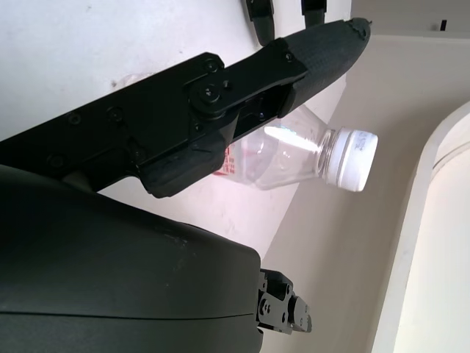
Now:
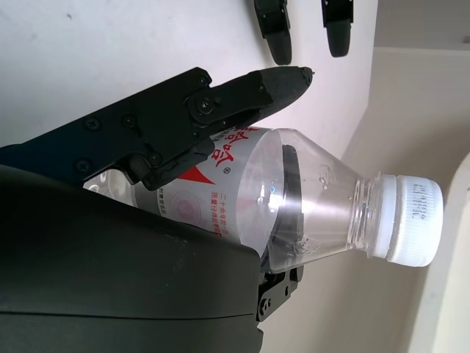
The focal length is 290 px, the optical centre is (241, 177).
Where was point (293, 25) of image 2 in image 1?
[276, 11]
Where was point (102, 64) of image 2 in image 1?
[130, 39]
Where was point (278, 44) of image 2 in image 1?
[264, 27]
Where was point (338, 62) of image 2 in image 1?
hidden
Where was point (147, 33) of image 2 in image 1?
[162, 15]
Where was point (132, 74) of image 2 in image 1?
[151, 49]
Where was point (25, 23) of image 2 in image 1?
out of view
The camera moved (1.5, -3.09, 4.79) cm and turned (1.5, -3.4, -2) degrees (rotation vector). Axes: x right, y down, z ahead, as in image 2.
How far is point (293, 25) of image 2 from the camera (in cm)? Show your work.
Same point in image 1: (276, 11)
Lens distortion: small
Without the rotation = (276, 11) rotated by (-1.5, 3.4, 2) degrees = (299, 21)
Shift in x = 299 - 293 = 6 px, too small to triangulate
Depth ≈ 32.8 cm
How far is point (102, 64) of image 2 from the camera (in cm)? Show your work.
Same point in image 1: (130, 39)
Lens distortion: small
Without the rotation = (130, 39) rotated by (-1.5, 3.4, 2) degrees = (155, 47)
Shift in x = 155 - 102 = 53 px
Pixels from centre = 155 - 241 = -86 px
Depth = (focal length * move right - pixels from centre * move ahead) / shift = (290 * 1.5 - (-86) * 4.79) / 53 = (435 - (-411.94)) / 53 = 846.94 / 53 = 16.0 cm
